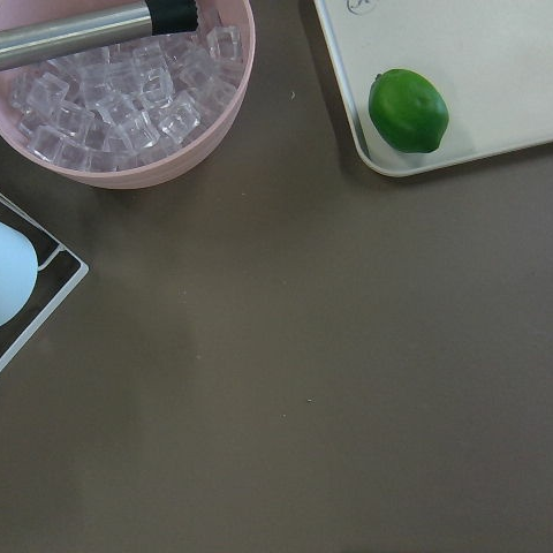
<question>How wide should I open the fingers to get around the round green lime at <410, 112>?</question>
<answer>Roughly 6.3 centimeters.</answer>
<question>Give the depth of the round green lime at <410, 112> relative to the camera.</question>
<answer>39.4 centimeters, roughly.</answer>
